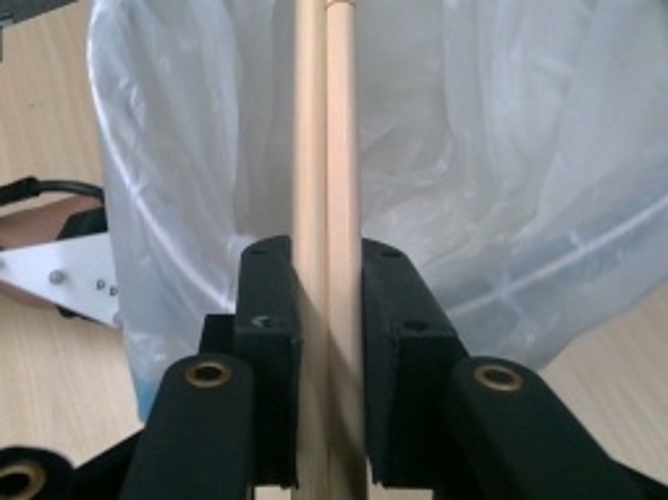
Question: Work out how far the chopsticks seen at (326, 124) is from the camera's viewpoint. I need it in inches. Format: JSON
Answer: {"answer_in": 4.6}

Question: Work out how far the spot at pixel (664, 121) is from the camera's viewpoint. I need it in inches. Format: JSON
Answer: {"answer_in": 8.7}

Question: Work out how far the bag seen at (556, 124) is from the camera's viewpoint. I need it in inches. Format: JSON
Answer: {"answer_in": 10.7}

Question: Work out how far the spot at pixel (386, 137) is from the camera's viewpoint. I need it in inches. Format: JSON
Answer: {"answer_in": 15.6}

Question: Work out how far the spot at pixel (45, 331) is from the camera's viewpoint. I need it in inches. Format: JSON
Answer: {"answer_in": 15.4}

